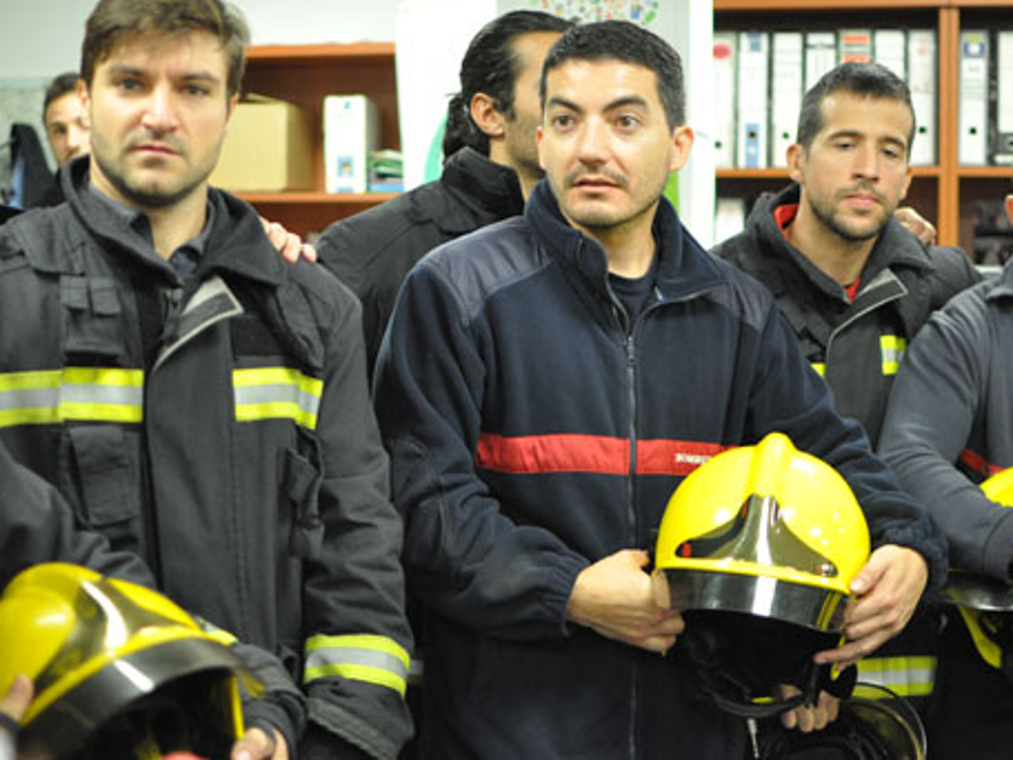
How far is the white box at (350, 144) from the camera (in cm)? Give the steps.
Edges: (350, 94), (350, 194)
True size ≈ 35.1 cm
Apparent size = 194 - 94 = 100 px
Focal length ≈ 1310 px
Distance = focal length × true size / apparent size = 1310 × 35.1 / 100 = 459.8 cm
